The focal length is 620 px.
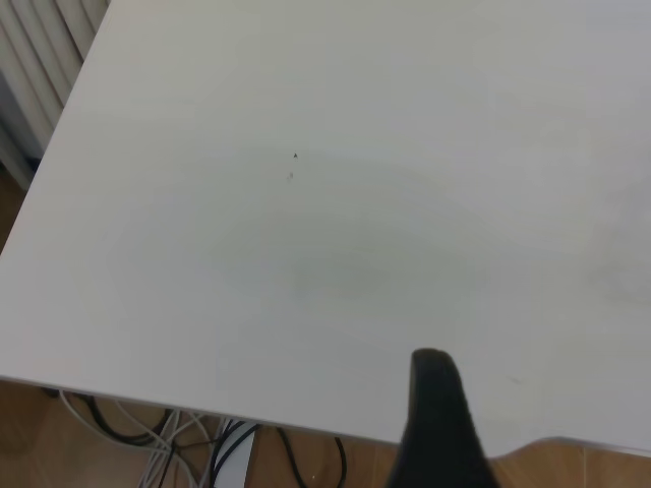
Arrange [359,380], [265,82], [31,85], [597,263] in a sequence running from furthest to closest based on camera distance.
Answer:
[31,85] > [265,82] > [597,263] > [359,380]

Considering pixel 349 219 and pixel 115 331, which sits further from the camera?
pixel 349 219

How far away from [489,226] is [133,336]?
31.2 cm

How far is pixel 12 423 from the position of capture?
1655 millimetres

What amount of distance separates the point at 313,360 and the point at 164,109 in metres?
0.282

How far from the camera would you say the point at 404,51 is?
62.7cm

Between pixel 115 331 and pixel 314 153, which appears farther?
pixel 314 153

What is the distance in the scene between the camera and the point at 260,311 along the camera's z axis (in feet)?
1.668

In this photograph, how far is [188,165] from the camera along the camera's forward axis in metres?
0.566

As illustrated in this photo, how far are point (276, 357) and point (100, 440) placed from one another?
134.1cm

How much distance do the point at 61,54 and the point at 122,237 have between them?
56.7 centimetres

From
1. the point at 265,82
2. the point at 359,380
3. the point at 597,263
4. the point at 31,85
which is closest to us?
the point at 359,380

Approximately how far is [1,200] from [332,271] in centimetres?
156.7

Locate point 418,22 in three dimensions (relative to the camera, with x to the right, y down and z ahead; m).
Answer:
(0.088, -0.235, 0.643)

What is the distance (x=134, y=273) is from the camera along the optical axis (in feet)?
1.708

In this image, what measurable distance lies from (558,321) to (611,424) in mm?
86

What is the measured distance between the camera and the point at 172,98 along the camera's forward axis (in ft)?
1.960

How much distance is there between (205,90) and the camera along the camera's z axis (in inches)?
23.68

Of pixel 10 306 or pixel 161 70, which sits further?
pixel 161 70

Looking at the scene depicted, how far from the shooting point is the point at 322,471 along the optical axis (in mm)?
1559

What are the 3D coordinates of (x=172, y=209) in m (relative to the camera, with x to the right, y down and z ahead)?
(-0.140, -0.036, 0.547)

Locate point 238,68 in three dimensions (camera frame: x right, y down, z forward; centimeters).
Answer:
(-9.2, -18.0, 61.4)

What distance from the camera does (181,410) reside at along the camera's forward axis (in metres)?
0.479
